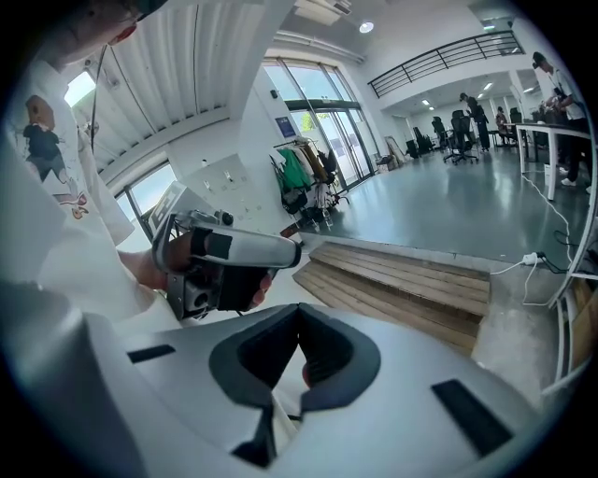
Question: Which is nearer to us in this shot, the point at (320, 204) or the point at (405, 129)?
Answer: The point at (320, 204)

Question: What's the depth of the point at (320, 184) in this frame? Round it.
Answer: 2.6 m

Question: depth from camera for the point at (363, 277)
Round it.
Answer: 1.1 m

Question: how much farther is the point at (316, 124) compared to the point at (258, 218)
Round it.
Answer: 1.2 m

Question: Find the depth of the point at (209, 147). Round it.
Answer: 1.9 m

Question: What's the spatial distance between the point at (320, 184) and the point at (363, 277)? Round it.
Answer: 2.0 m

